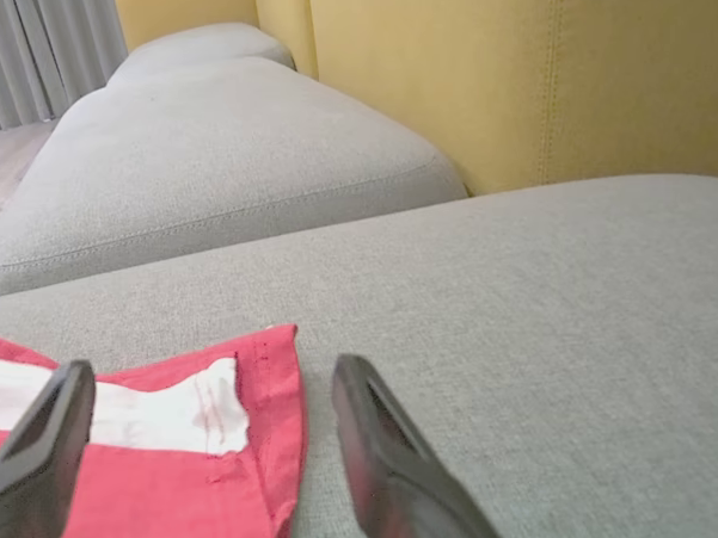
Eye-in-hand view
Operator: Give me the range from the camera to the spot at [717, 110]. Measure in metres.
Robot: 0.629 metres
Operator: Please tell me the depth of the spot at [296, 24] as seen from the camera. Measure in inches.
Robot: 66.6 inches
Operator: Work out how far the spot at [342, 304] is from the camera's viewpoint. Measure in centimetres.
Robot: 32.2 centimetres
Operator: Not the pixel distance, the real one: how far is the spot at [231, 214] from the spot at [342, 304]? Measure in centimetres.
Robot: 32.4 centimetres
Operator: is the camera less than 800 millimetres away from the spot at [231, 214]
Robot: yes
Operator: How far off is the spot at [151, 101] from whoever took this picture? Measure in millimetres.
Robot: 1033 millimetres
